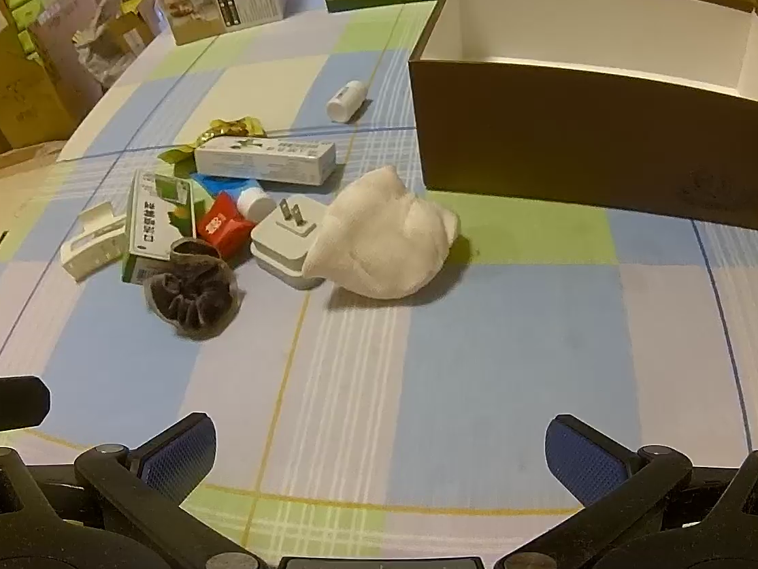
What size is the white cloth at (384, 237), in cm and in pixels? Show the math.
Real size ≈ 8.2 cm
Opposite edges: (327, 211), (442, 264)
Size in pixels = √((442 − 327)² + (264 − 211)²) = 127 px
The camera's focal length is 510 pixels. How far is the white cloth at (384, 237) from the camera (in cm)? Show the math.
Distance from the camera = focal length × real size / size in pixels = 510 × 8.2 / 127 = 32.9 cm
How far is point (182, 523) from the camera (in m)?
0.066
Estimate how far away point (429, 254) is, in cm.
32.8
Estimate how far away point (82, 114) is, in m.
1.191
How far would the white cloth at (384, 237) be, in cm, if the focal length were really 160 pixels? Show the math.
Distance from the camera = focal length × real size / size in pixels = 160 × 8.2 / 127 = 10.3 cm
